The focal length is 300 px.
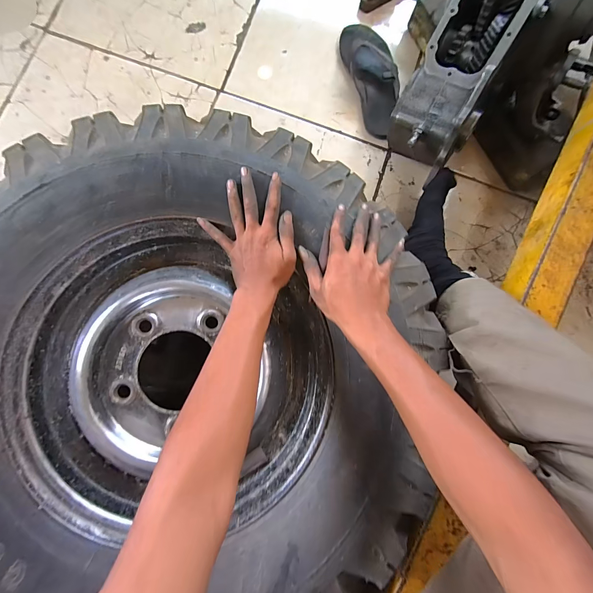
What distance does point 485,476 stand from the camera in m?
0.251

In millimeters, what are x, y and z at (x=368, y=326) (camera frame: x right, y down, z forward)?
(87, 36, 362)

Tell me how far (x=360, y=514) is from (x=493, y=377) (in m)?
0.239

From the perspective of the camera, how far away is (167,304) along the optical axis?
452mm

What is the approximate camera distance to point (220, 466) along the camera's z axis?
0.880ft

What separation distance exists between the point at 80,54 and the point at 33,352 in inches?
24.22

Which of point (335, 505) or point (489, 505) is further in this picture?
point (335, 505)

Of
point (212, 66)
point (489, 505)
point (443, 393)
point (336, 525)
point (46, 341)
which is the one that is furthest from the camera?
point (212, 66)

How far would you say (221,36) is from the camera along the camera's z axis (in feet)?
2.120

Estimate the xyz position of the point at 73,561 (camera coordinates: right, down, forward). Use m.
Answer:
(-0.268, 0.318, 0.359)

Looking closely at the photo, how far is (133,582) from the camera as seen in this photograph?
192 millimetres

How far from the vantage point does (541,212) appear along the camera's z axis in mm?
540

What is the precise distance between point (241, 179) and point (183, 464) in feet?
1.120

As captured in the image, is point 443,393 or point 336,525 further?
point 336,525

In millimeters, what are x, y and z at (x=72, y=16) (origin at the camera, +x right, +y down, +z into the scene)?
(-462, -577, 618)

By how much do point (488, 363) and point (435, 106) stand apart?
44.7 centimetres

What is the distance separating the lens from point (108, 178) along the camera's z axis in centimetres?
40.2

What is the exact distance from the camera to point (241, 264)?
423 millimetres

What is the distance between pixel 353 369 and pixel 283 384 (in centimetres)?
11.2

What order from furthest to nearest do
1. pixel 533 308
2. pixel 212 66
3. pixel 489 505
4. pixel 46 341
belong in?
1. pixel 212 66
2. pixel 533 308
3. pixel 46 341
4. pixel 489 505

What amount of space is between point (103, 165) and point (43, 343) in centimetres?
26.6

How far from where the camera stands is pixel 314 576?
1.188 ft

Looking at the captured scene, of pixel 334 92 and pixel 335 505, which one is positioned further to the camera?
pixel 334 92
